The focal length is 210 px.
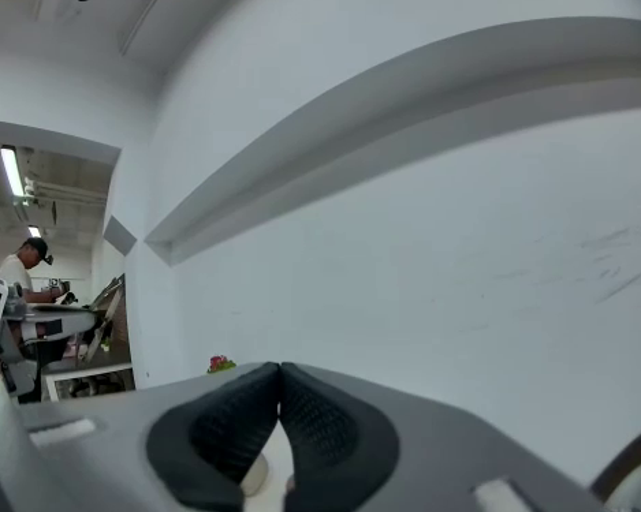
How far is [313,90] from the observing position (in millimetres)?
410

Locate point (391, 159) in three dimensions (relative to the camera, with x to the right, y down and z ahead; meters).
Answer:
(0.183, -0.241, 0.493)

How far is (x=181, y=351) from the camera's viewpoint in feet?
2.964

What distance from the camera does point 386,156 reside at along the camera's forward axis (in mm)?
500

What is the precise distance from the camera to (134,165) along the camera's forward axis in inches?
36.14

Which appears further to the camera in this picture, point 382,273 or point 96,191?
point 96,191

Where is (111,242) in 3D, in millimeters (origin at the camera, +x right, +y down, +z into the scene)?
(-1411, -105, 970)

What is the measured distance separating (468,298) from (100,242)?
200.35 inches

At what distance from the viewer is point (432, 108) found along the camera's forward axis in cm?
44.5

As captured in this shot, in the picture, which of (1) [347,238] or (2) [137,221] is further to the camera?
(2) [137,221]

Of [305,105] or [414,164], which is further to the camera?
[414,164]

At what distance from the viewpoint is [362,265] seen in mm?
509

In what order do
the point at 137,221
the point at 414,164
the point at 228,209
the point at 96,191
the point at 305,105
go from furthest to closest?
the point at 96,191 > the point at 137,221 > the point at 228,209 > the point at 414,164 > the point at 305,105

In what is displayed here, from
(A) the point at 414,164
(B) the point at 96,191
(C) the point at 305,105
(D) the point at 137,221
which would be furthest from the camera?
(B) the point at 96,191

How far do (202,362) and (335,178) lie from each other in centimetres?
95.9

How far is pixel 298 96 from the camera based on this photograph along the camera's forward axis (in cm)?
43.0

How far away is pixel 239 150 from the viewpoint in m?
0.515

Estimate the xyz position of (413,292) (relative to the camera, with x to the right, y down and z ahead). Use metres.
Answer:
(0.209, 0.080, 0.451)

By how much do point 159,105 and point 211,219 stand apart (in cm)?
129.9

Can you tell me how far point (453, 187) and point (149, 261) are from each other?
4.443 ft

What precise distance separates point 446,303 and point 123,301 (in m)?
2.905

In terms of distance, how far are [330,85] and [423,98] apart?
25.1 centimetres

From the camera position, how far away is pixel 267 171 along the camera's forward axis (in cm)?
64.6
